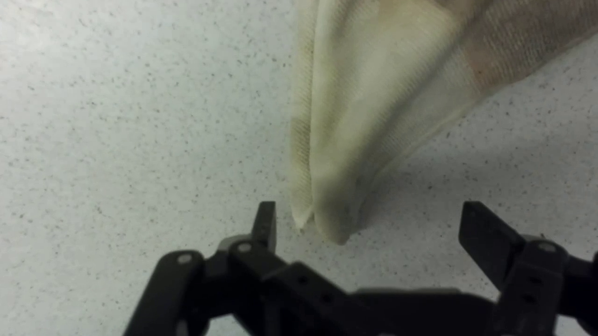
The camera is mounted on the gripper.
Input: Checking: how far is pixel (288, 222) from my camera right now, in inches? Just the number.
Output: 9.3
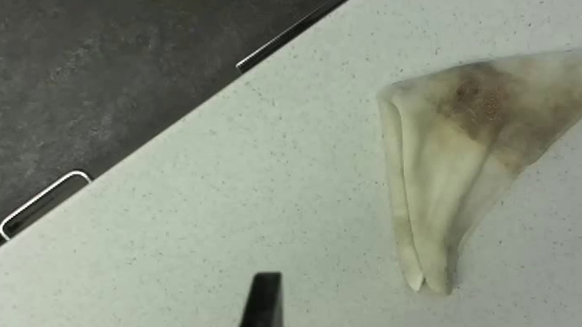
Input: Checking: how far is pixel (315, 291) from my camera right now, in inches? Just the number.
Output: 21.5
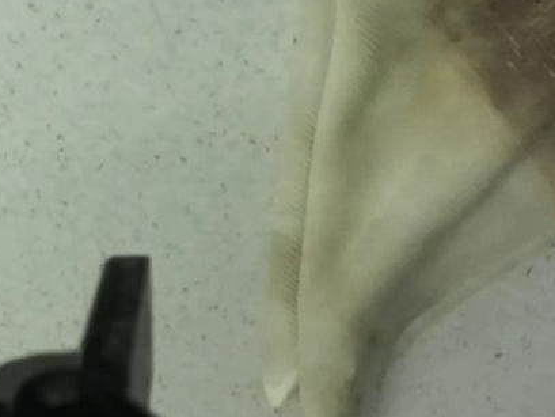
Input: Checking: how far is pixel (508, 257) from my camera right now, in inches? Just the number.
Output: 15.0
